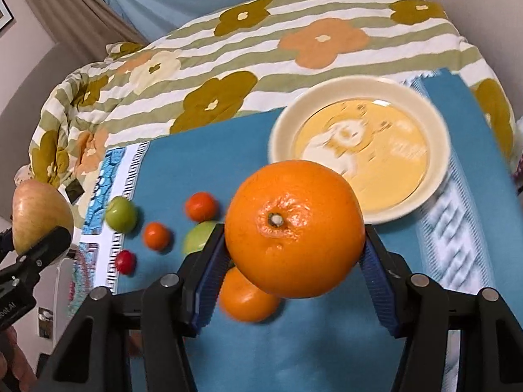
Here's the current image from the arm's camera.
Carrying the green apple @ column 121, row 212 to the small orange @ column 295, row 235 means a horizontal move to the right in the frame.
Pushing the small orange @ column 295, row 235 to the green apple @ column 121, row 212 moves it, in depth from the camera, farther
